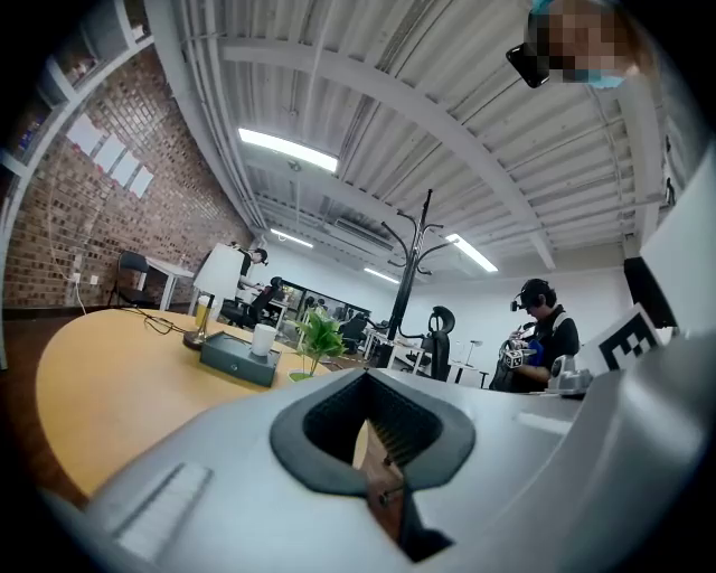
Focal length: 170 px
> Depth estimate for the spot at x=387, y=140, please. I need it in meters. Roughly is fine. Use a full sentence.
The distance from the camera to the spot at x=387, y=140 is 1.6 m.
> Check which of the spot at x=488, y=292 and the spot at x=311, y=346 is farther from the camera. Use a full sentence.
In terms of distance to the camera, between the spot at x=488, y=292 and the spot at x=311, y=346 the larger belongs to the spot at x=488, y=292.
> How far into the scene is the spot at x=411, y=233, counting from the camera? I need it in meters. Roughly is fine. Use a full sentence.
The spot at x=411, y=233 lies at roughly 2.8 m from the camera.
> Give me the depth of the spot at x=398, y=196. I need it in meters. Roughly is fine. Use a full sentence.
Judging by eye, the spot at x=398, y=196 is 2.4 m from the camera.
> i need the depth for the spot at x=237, y=193
I need it in meters. Roughly is fine. Use a full sentence.
The range from the camera to the spot at x=237, y=193 is 2.8 m.
> Is distance camera to the spot at x=436, y=193 smaller than 1 m? (Y/N)
N
> I need the actual distance from the spot at x=488, y=292 to the spot at x=436, y=193, not the on-screen one. I need it in meters. Roughly is fine. Use a full sentence.
A string stretched from the spot at x=488, y=292 to the spot at x=436, y=193 would measure 2.5 m.
